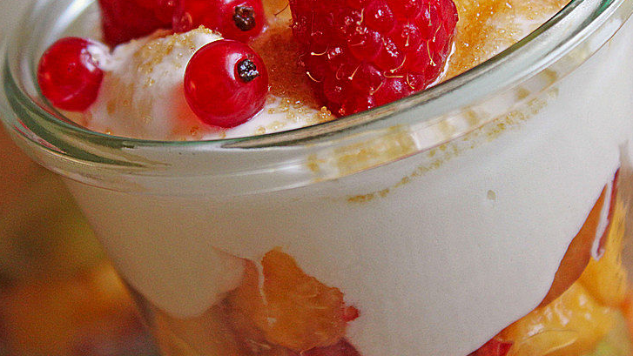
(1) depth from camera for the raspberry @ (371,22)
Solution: 16.0 centimeters
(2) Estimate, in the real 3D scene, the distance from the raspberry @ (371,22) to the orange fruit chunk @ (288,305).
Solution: 3.5 centimeters
